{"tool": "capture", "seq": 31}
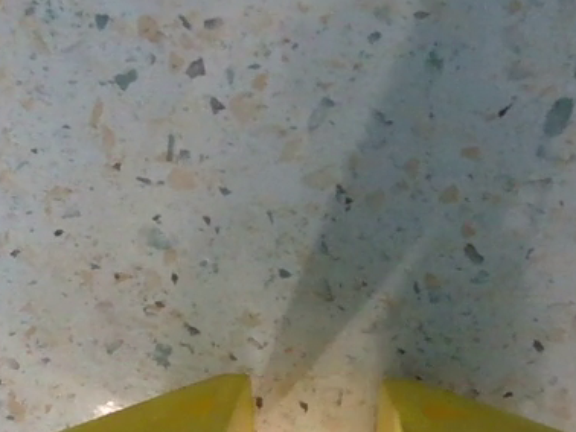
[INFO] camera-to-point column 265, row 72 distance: 0.08 m.
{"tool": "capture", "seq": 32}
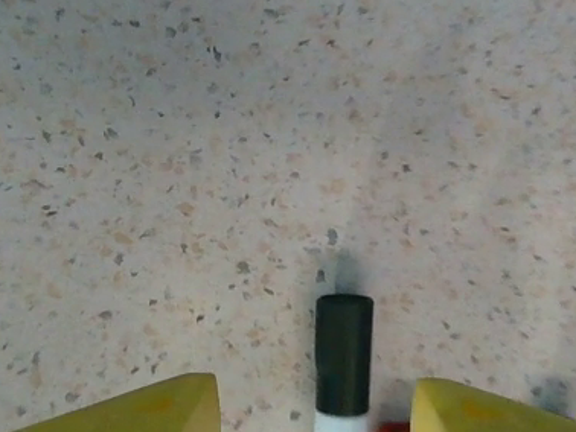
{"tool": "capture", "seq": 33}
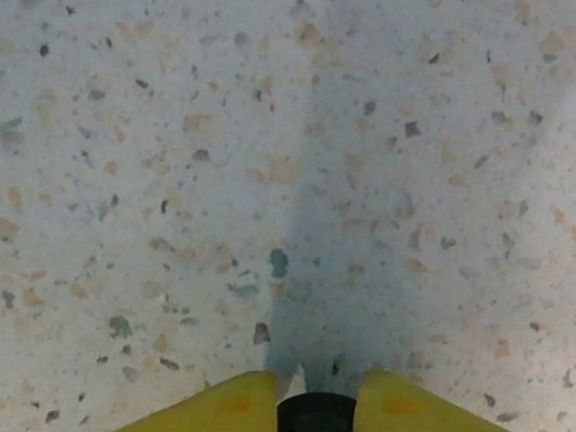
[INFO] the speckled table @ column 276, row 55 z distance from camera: 0.09 m.
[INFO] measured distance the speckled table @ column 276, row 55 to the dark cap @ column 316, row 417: 0.05 m.
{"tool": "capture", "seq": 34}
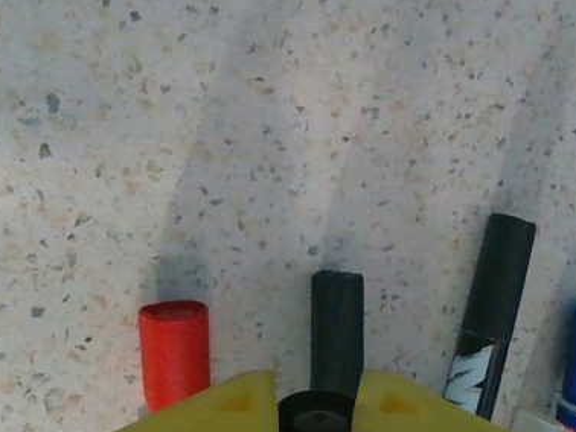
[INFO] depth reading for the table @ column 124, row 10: 0.15 m.
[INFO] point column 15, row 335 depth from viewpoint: 0.15 m.
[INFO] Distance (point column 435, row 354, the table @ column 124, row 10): 0.14 m.
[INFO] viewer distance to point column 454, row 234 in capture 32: 0.18 m.
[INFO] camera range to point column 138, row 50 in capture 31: 0.09 m.
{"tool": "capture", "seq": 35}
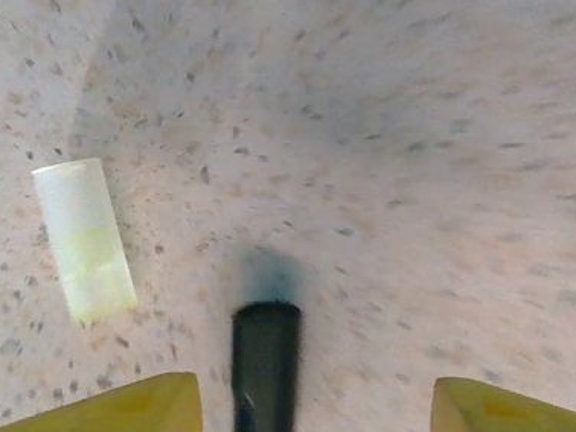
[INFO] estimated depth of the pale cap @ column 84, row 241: 0.14 m.
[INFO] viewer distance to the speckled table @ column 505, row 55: 0.13 m.
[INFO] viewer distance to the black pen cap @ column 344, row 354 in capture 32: 0.16 m.
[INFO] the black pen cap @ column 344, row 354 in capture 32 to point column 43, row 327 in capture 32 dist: 0.08 m.
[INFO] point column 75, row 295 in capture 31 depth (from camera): 0.10 m.
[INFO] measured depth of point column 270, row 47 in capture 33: 0.09 m.
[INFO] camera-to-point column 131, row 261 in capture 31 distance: 0.09 m.
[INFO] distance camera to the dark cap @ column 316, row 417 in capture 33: 0.09 m.
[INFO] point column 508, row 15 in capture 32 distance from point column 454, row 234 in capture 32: 0.07 m.
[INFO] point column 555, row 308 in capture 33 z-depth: 0.10 m.
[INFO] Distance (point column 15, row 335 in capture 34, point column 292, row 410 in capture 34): 0.09 m.
